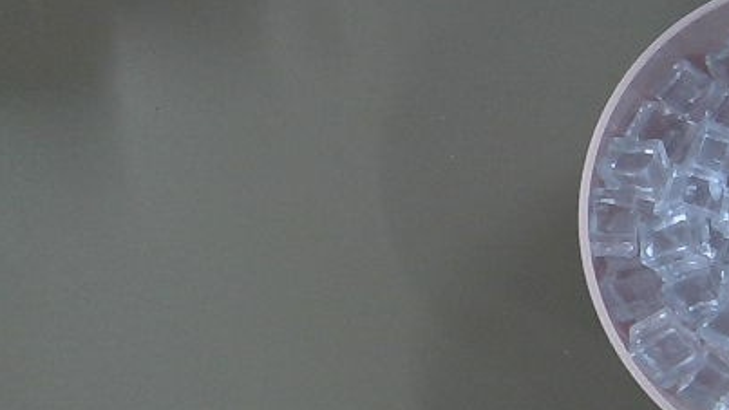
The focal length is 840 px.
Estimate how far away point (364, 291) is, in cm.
41.9
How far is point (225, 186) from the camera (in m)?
0.429
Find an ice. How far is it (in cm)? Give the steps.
Location: (664, 349)
Opposite edges: (636, 321), (690, 375)
Span in pixels = √((690 − 636)² + (375 − 321)²) = 76 px
Actual span ≈ 3.3 cm
Depth = focal length × actual span ÷ span in pixels = 840 × 3.3 ÷ 76 = 36.5 cm
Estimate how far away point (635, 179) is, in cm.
36.0
